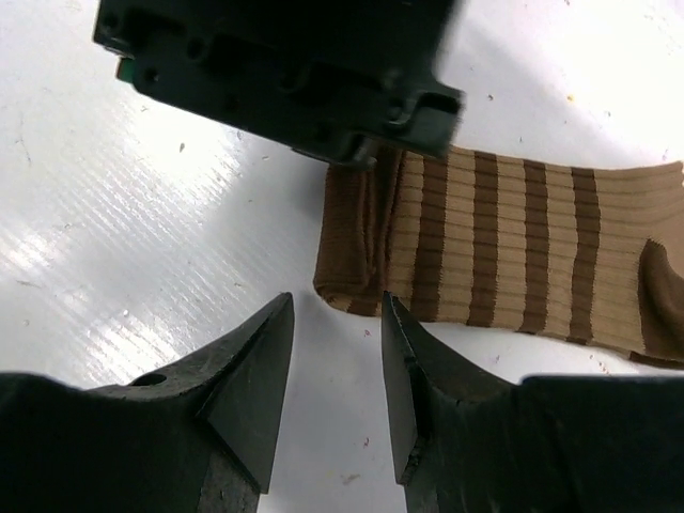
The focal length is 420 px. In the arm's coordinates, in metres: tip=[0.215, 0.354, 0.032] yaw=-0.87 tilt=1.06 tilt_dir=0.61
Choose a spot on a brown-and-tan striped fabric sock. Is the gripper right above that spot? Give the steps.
Brown-and-tan striped fabric sock: at (483, 239)
Spot straight below the gripper: (329, 309)
Gap right in the picture ~ 0.068 m
Gap up in the picture ~ 0.031 m
Picture right, in the arm's axes = (cos(yaw), sin(yaw)) = (cos(-0.87), sin(-0.87)) = (0.645, -0.764)
Picture up, in the arm's axes = (-sin(yaw), cos(yaw)) = (0.764, 0.645)
Move = gap right * picture right + gap up * picture up = 0.068 * (0.645, -0.764) + 0.031 * (0.764, 0.645) = (0.068, -0.032) m
Target = tip + move = (0.215, 0.354) + (0.068, -0.032) = (0.283, 0.322) m
Distance to move = sqrt(0.068**2 + (-0.032)**2) = 0.075 m
Lined up (within 0.02 m)? 0.075 >= 0.02, so no
